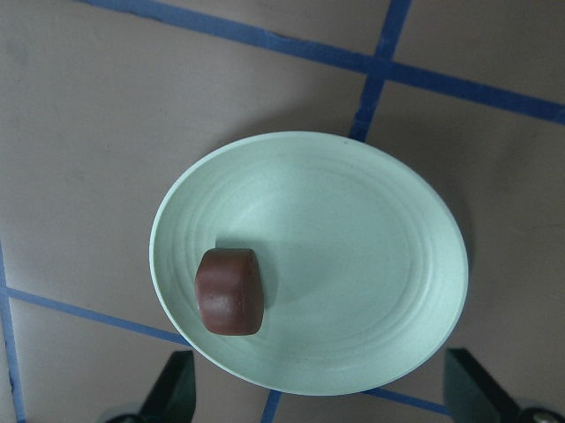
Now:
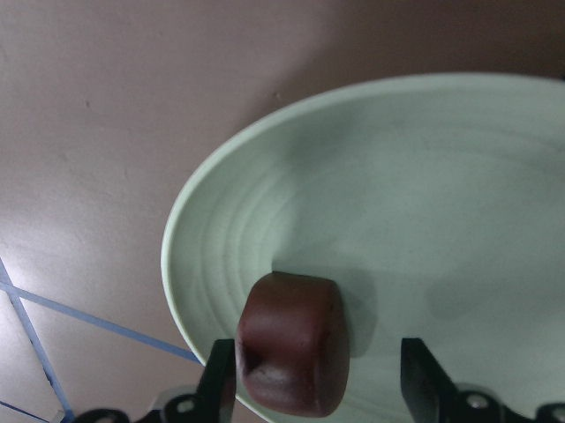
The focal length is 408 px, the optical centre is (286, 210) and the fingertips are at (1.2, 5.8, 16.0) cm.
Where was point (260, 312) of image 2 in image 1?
[209, 266]
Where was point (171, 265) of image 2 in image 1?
[155, 246]
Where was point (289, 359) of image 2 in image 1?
[227, 290]
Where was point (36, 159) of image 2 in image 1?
[60, 181]
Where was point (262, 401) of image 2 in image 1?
[213, 326]
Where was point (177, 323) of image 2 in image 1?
[155, 286]
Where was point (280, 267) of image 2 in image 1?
[220, 244]
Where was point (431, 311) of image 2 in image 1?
[307, 264]
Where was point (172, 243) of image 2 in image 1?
[157, 229]
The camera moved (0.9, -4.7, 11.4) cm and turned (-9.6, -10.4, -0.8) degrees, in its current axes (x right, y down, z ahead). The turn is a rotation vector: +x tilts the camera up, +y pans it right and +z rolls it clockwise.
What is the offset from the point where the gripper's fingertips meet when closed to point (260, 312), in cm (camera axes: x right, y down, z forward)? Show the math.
In image 1: (209, 266)
Lens distortion: small
With the camera's turn undone = (209, 266) rotated by (9.6, 10.4, 0.8) degrees = (284, 196)
Disparity in y = 196 - 312 = -116 px
Pixels from centre = 196 - 210 = -14 px
Depth = (focal length * move down - pixels from centre * move ahead) / disparity = (408 * (-4.7) - (-14) * 11.4) / (-116) = (-1917.6 - (-159.6)) / (-116) = -1758 / (-116) = 15.2 cm
Right of the camera = (x - centre x) * depth / focal length = (260 - 286) * 15.2 / 408 = -1.0 cm
Down from the camera = (y - centre y) * depth / focal length = (312 - 210) * 15.2 / 408 = 3.8 cm
Offset = (right, down, depth) - fingertips = (-1.0, 3.8, 15.2) - (1.2, 5.8, 16.0) = (-2.2, -2.0, -0.8) cm
Between the fingers? no
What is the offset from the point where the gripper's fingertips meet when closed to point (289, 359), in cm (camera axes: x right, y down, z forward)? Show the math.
In image 1: (227, 290)
Lens distortion: small
With the camera's turn undone = (227, 290) rotated by (9.6, 10.4, 0.8) degrees = (301, 220)
Disparity in y = 220 - 359 = -139 px
Pixels from centre = 220 - 210 = 10 px
Depth = (focal length * move down - pixels from centre * move ahead) / disparity = (408 * (-4.7) - 10 * 11.4) / (-139) = (-1917.6 - 114) / (-139) = -2031.6 / (-139) = 14.6 cm
Right of the camera = (x - centre x) * depth / focal length = (289 - 286) * 14.6 / 408 = 0.1 cm
Down from the camera = (y - centre y) * depth / focal length = (359 - 210) * 14.6 / 408 = 5.3 cm
Offset = (right, down, depth) - fingertips = (0.1, 5.3, 14.6) - (1.2, 5.8, 16.0) = (-1.1, -0.5, -1.4) cm
Between the fingers? yes
